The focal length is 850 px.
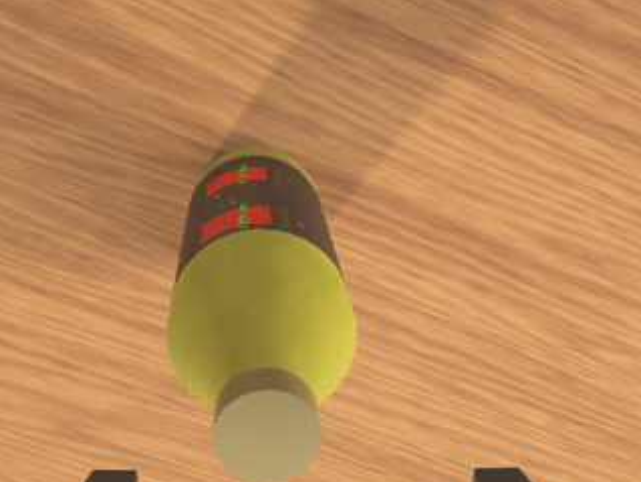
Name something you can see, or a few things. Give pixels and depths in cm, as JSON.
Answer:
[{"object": "bottle", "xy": [261, 313], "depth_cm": 25.5}]

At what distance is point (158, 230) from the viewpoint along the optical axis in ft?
1.370

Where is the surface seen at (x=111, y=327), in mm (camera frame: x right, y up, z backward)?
(-109, -45, -432)

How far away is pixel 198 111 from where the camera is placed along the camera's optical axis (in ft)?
1.315

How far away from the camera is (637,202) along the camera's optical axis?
436mm

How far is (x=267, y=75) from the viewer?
39.8 centimetres

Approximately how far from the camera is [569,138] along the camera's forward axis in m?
0.422

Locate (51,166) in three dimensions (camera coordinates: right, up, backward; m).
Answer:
(-0.129, 0.036, -0.402)

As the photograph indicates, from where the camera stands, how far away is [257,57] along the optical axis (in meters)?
0.395

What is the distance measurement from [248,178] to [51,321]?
147mm

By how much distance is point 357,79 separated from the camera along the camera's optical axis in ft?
1.322

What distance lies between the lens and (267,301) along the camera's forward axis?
258mm
